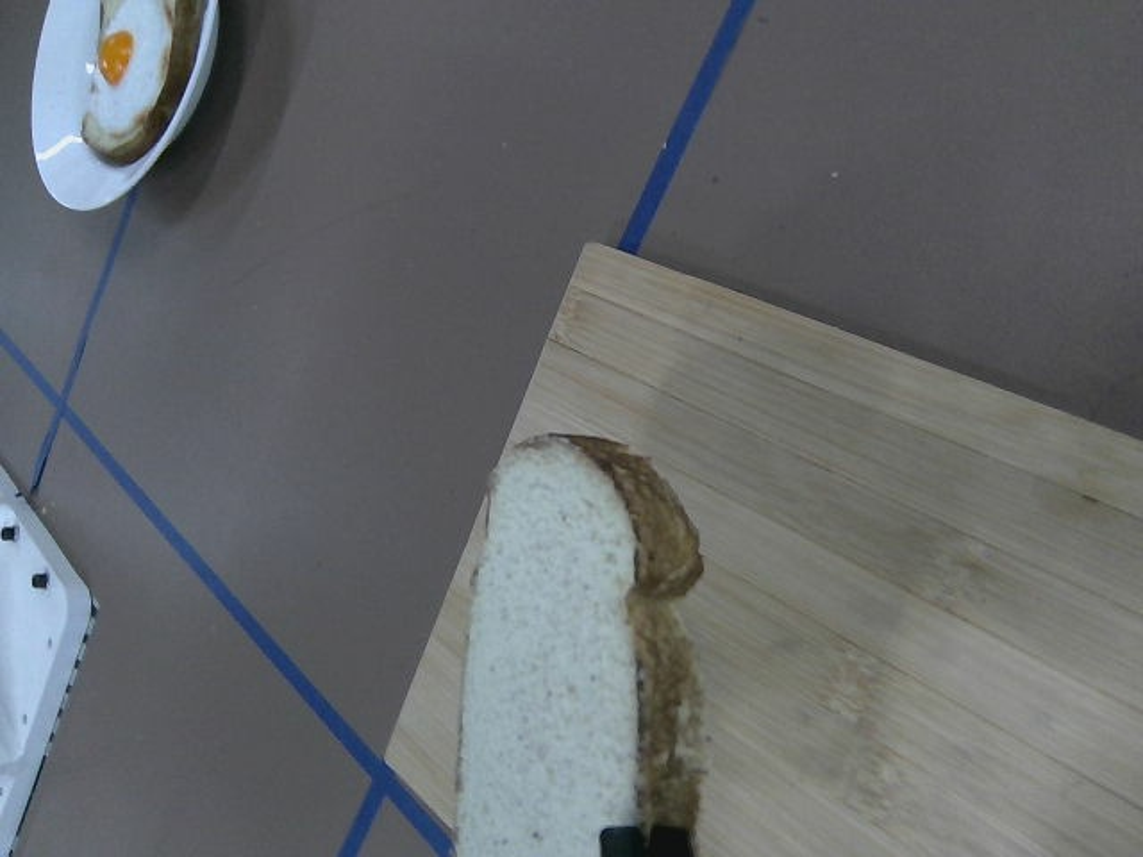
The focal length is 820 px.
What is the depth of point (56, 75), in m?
0.592
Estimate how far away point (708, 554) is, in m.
0.287
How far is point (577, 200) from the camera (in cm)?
35.4
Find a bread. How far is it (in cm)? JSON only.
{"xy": [581, 740], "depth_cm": 15.3}
